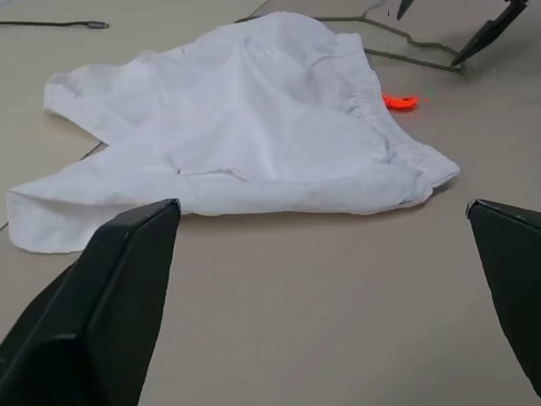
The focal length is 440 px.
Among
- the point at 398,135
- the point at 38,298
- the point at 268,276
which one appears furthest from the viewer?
the point at 398,135

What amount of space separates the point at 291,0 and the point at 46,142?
1.294 feet

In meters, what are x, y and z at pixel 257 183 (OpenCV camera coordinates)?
(-0.010, -0.014, 0.319)

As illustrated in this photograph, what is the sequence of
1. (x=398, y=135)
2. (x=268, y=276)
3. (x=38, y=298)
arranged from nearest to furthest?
(x=38, y=298), (x=268, y=276), (x=398, y=135)

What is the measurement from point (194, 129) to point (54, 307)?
32.5cm

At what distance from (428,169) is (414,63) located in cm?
18.6

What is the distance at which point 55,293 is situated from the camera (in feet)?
0.21

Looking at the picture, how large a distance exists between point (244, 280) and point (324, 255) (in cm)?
5.2

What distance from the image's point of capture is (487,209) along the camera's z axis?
0.316 feet

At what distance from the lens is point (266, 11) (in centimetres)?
58.4

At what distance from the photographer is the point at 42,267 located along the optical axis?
285 mm

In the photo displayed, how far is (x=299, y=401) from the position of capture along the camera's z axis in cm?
21.6

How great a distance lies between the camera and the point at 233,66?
1.425 feet

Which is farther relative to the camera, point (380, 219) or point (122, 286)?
point (380, 219)

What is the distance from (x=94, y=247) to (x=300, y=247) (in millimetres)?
213

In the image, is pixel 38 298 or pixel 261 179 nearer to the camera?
pixel 38 298

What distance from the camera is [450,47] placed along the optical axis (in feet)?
1.55

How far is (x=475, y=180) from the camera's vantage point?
0.31 metres

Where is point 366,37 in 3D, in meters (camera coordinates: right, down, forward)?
(0.113, -0.197, 0.510)

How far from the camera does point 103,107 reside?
40.9cm

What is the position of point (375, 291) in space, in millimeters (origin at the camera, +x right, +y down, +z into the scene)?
(61, 52, 256)

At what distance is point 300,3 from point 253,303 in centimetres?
48.6
